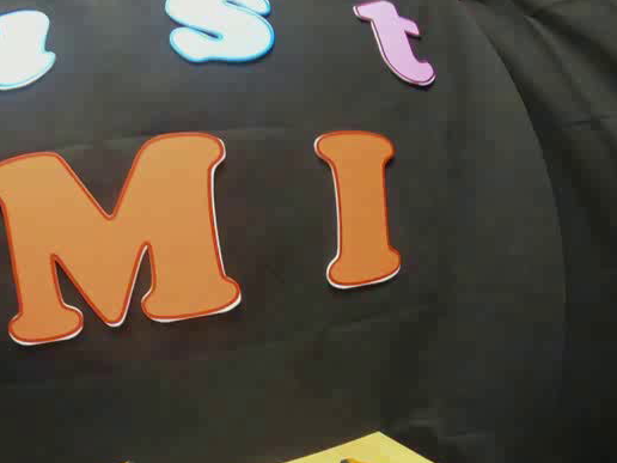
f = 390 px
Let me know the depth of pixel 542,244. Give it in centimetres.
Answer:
62.8 centimetres from the camera.
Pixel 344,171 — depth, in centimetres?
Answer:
Estimated at 64.8 centimetres.
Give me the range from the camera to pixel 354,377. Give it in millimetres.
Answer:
The camera is 651 millimetres from pixel 354,377.
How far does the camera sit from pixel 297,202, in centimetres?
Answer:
I'd say 60.7 centimetres.
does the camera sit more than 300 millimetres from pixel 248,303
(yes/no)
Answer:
yes
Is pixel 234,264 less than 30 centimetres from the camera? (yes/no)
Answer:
no
